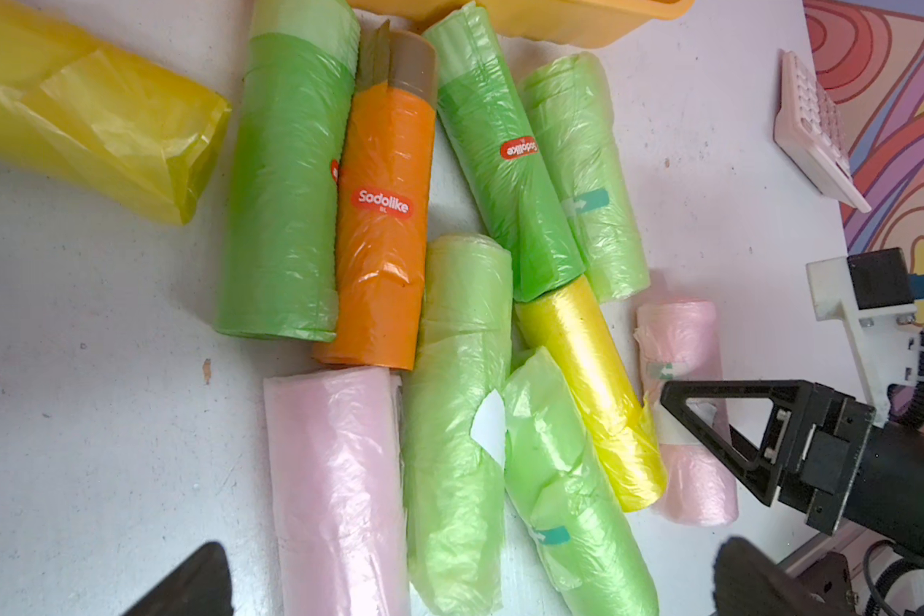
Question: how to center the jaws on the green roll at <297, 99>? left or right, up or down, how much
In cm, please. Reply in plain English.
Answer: Go 7.0 centimetres left and 6.4 centimetres up.

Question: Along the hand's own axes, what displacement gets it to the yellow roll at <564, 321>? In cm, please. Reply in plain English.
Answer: Go 5.3 centimetres right, 4.5 centimetres down and 16.8 centimetres forward.

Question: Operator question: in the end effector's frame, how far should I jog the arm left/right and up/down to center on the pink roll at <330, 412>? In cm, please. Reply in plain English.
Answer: To line the gripper up with the pink roll at <330, 412> in its own frame, it should move 5.1 centimetres left and 3.3 centimetres down.

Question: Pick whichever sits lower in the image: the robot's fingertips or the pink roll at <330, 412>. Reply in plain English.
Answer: The robot's fingertips are lower in the image.

